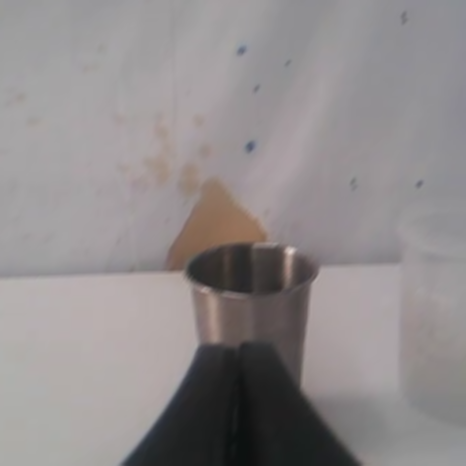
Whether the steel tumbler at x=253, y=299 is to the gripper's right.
yes
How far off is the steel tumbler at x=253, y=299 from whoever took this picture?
0.401 meters
